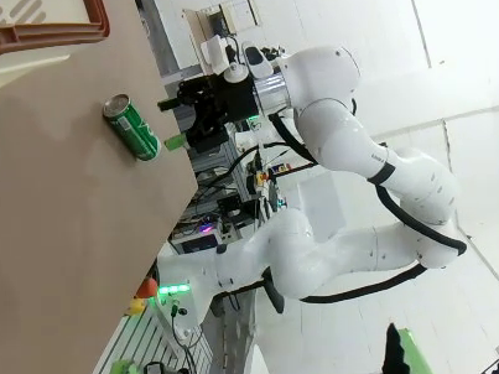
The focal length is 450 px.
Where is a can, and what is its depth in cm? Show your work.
Position in the image: (133, 126)
Opposite edges: (119, 138), (144, 120)
Size in the image = sqrt((144 - 119)^2 + (138 - 120)^2) = 31 px
Real size ≈ 5.5 cm
Distance from the camera = focal length * real size / size in the image = 450 * 5.5 / 31 = 79.8 cm
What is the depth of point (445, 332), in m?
3.341
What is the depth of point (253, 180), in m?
2.843
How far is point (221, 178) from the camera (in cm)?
271.5
